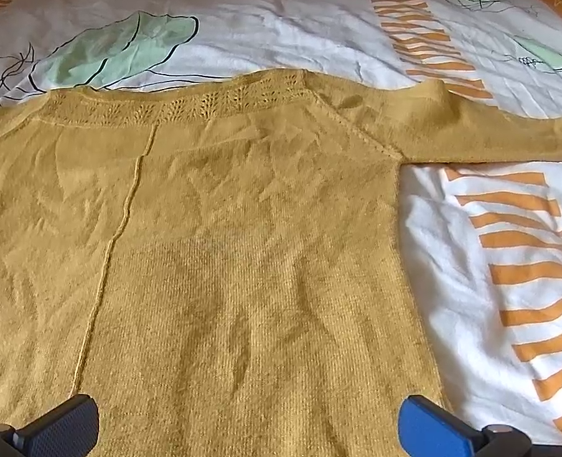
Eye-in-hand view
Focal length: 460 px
(1) What is the depth value of pixel (368,277)? A rough figure will do.
Solution: ~11 inches.
(2) Work out which of pixel (363,281) and pixel (204,75) is closer to the camera.
Solution: Pixel (363,281).
(3) How far back from the lens is pixel (333,110)? A rough figure will do.
Solution: ~17 inches.
(4) how far away is pixel (139,429) from the camera in this shot
A rough figure will do.
Solution: ~8 inches.
(5) Depth reading at pixel (223,405)? A rough figure will do.
Solution: ~8 inches.
(6) What is the distance between the camera and pixel (142,185)? A rough figure will do.
Solution: ~13 inches.
(7) Q: distance between pixel (142,185) and pixel (223,405)? A rough figure will do.
Solution: ~8 inches.
